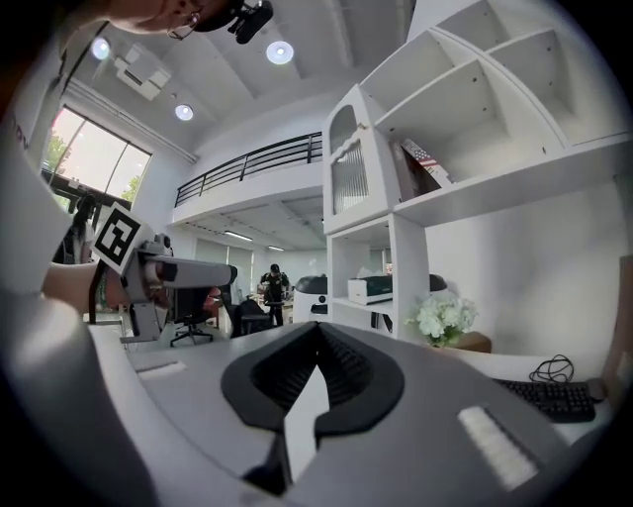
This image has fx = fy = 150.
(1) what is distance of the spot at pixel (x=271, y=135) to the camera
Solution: 9.1 ft
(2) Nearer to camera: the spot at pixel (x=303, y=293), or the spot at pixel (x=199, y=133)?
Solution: The spot at pixel (x=303, y=293)
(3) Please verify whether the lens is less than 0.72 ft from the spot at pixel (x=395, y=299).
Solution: No
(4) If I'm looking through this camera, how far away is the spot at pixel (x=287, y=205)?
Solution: 10.4 ft
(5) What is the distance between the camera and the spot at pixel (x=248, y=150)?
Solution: 9.4 ft
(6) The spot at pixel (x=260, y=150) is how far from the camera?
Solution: 9.0 ft
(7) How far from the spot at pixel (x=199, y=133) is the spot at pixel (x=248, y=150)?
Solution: 11.0 ft
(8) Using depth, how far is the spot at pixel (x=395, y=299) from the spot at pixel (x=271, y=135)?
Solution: 12.5 ft
